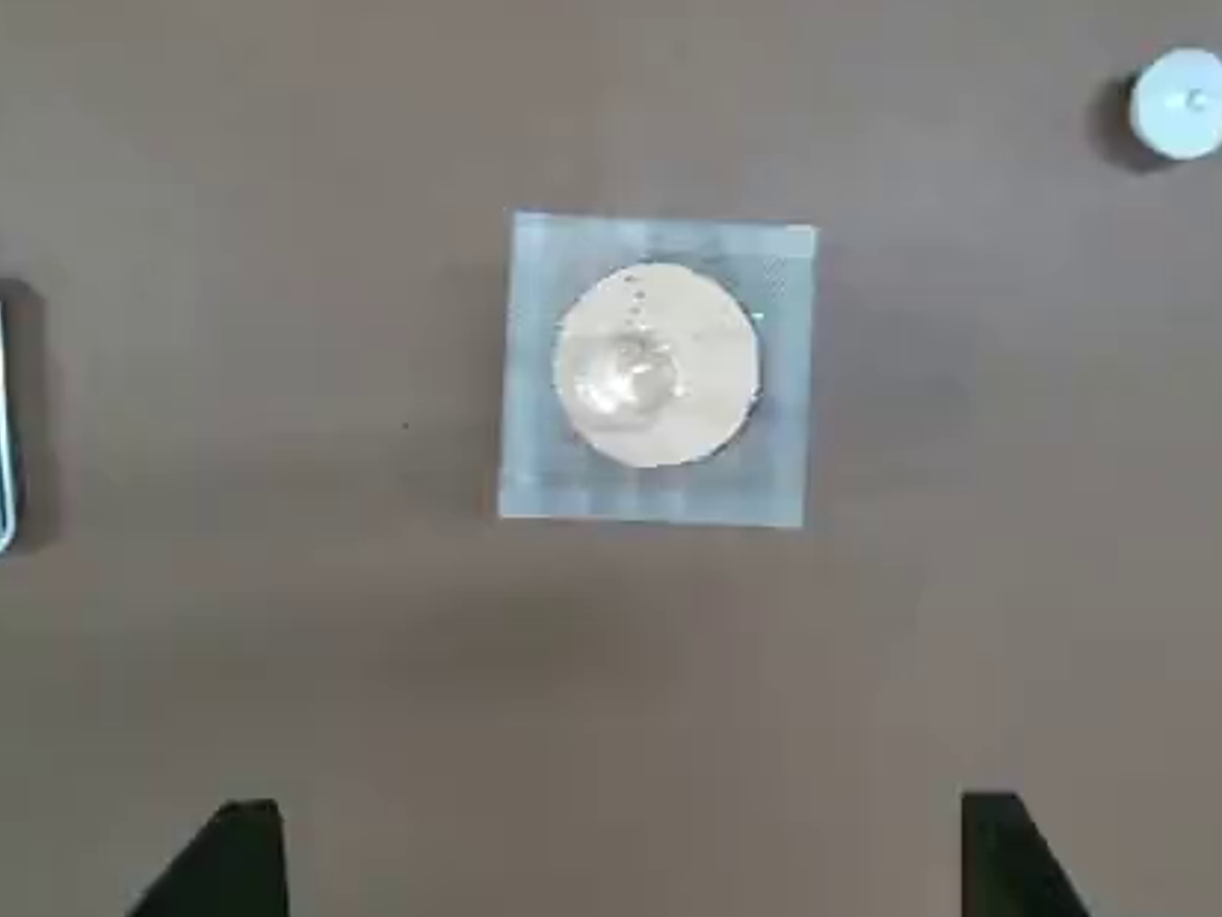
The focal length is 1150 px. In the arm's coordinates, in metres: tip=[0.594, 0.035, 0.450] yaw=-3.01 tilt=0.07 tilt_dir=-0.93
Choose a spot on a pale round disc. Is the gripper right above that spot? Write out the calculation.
Pale round disc: at (687, 427)
Where the gripper would land: (706, 491)
Error right in the picture ≈ -0.007 m
Error up in the picture ≈ 0.027 m
Picture right, in the arm's axes = (cos(yaw), sin(yaw)) = (cos(-3.01), sin(-3.01)) = (-0.991, -0.131)
Picture up, in the arm's axes = (-sin(yaw), cos(yaw)) = (0.131, -0.991)
Move = error right * picture right + error up * picture up = -0.007 * (-0.991, -0.131) + 0.027 * (0.131, -0.991) = (0.010, -0.026) m
New position = tip + move = (0.594, 0.035) + (0.010, -0.026) = (0.604, 0.009) m
Length of the move = sqrt(0.010^2 + (-0.026)^2) = 0.028 m
Lined up (within 0.02 m)? 0.028 >= 0.02, so no
